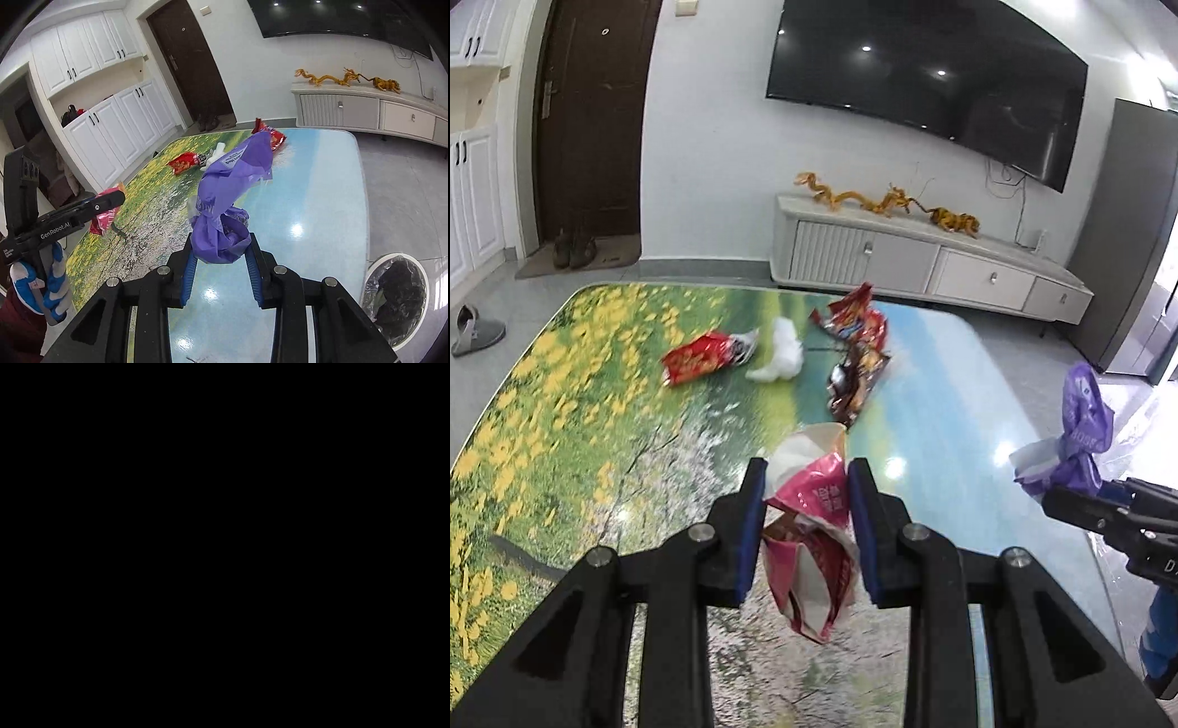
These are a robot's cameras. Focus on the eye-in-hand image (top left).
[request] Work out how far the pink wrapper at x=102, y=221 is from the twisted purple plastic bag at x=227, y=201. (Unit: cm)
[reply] 14.8
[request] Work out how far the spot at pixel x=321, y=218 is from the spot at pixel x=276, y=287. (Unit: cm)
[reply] 16.3
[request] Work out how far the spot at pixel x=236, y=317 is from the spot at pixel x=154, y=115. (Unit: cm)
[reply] 240.3
